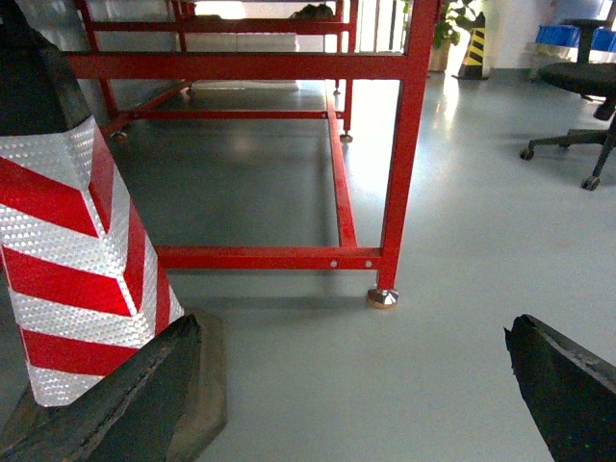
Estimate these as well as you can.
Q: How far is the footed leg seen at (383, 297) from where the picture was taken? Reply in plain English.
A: Maybe 95.2 cm.
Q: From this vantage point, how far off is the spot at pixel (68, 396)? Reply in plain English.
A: 59.9 cm.
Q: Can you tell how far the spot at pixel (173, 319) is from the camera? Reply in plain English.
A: Maybe 72.9 cm.
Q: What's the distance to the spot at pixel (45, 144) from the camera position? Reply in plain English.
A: Roughly 45.7 cm from the viewpoint.
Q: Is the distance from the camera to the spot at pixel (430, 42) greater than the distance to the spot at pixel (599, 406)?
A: Yes.
